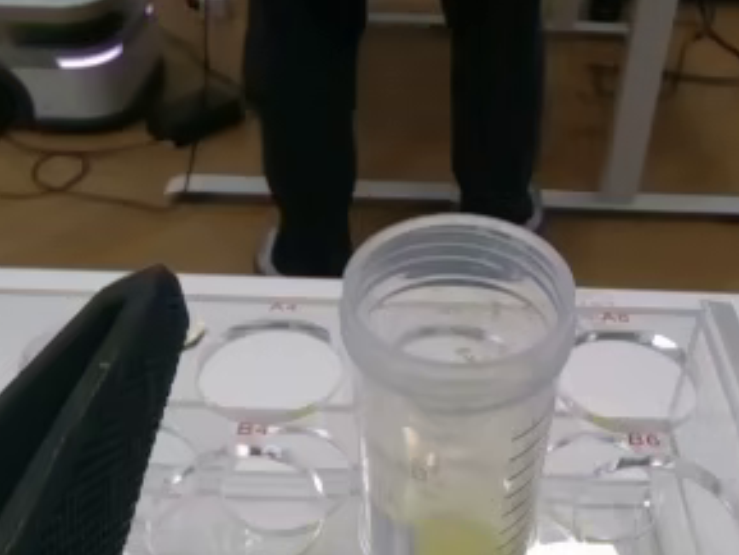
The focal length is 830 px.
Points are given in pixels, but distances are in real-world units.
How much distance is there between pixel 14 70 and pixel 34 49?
0.061 m

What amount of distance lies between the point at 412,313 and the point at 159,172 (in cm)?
174.8

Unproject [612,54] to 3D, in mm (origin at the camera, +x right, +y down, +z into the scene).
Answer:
(680, -617, 2300)

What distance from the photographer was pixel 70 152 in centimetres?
186.2

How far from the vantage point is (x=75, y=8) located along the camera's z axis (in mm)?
1770

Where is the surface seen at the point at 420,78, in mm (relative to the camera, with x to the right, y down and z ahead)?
(138, -512, 2178)

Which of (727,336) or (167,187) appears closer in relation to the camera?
(727,336)

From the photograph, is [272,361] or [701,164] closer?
[272,361]

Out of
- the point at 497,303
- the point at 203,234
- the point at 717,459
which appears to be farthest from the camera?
the point at 203,234

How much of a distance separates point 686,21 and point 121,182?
1.733 metres

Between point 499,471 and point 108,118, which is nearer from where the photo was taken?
point 499,471

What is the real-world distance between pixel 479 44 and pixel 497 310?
108.2cm

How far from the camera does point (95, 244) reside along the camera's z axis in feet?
5.211

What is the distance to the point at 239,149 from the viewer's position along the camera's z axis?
1.874m

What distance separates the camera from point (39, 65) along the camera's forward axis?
6.009 ft

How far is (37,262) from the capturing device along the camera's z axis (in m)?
1.546

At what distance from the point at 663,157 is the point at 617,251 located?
16.10 inches

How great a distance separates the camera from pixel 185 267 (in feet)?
4.999

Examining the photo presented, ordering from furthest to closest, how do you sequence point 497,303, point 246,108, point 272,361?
point 246,108 > point 272,361 > point 497,303

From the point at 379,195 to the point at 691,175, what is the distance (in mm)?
688

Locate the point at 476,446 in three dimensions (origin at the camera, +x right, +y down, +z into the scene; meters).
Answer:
(0.014, 0.022, 0.108)

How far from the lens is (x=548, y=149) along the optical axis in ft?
6.134

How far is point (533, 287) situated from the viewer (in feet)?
0.362
